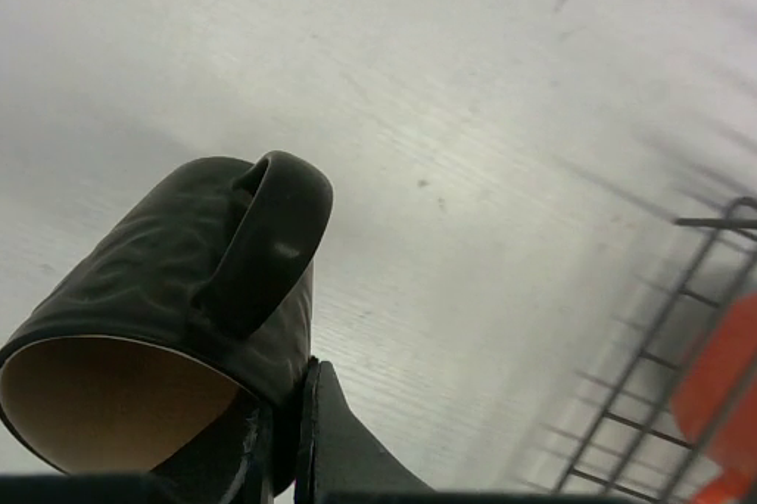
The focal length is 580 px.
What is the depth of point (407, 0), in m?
0.21
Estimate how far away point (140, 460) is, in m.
0.14
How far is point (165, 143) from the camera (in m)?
0.22
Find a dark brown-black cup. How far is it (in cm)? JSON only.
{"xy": [183, 320], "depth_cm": 10.6}
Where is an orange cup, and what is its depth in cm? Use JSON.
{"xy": [751, 434], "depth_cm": 20.6}
